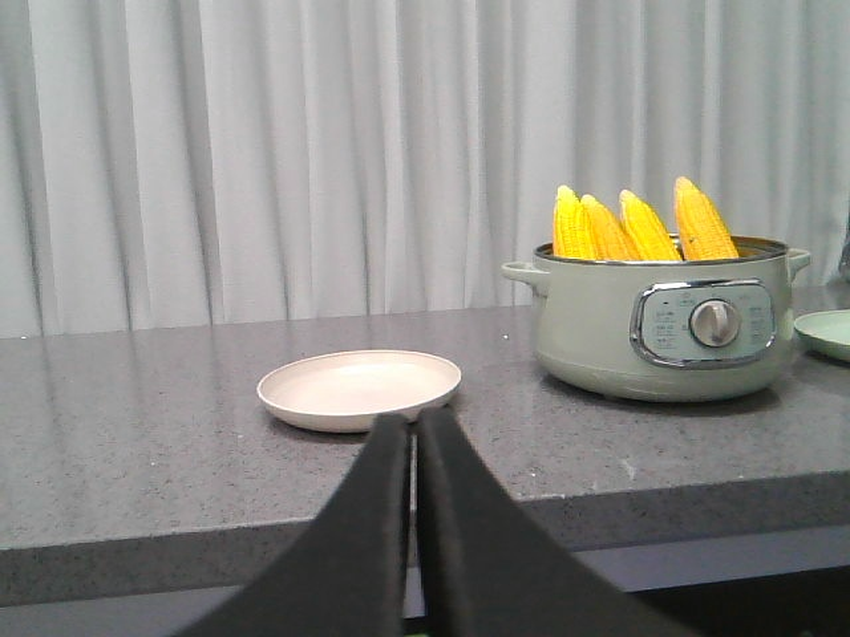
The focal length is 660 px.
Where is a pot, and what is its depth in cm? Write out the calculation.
Location: (644, 331)
Edges: (655, 261), (661, 402)
Size in the image = √((661 − 655)² + (402 − 261)²) = 141 px
Physical size ≈ 12.4 cm
Depth = focal length × physical size ÷ size in the image = 660 × 12.4 ÷ 141 = 58.0 cm
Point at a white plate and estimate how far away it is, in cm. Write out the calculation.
Location: (332, 392)
Edges: (256, 391), (454, 391)
Size in the image = 454 − 256 = 198 px
Physical size ≈ 18.7 cm
Depth = focal length × physical size ÷ size in the image = 660 × 18.7 ÷ 198 = 62.3 cm
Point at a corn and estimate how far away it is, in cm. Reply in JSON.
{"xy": [704, 235], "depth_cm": 69.0}
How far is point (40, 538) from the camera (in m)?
0.434
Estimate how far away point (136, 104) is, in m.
0.983
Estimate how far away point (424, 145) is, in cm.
104.4
